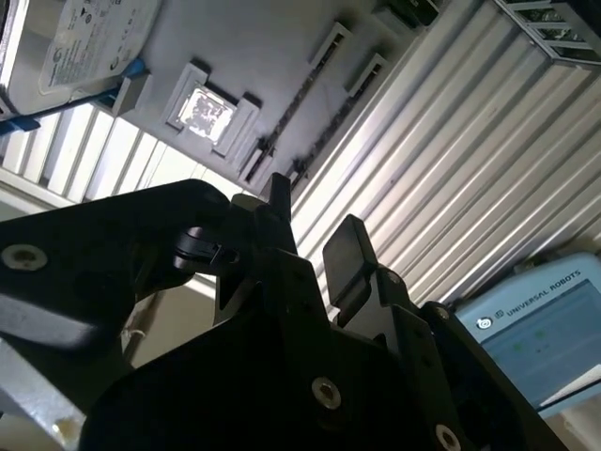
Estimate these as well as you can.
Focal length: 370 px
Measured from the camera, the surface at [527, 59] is 12 inches away.
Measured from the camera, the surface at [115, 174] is 13 inches away.
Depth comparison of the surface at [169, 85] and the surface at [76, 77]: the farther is the surface at [169, 85].
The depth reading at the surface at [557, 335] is 16 inches.
